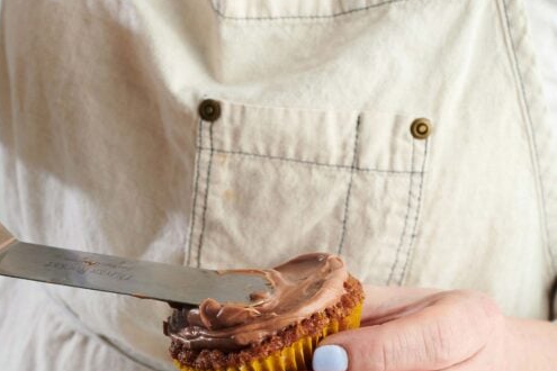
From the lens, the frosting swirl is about 0.547 m away.
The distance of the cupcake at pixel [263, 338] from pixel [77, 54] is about 0.200 m.
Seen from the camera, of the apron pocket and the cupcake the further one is the apron pocket.
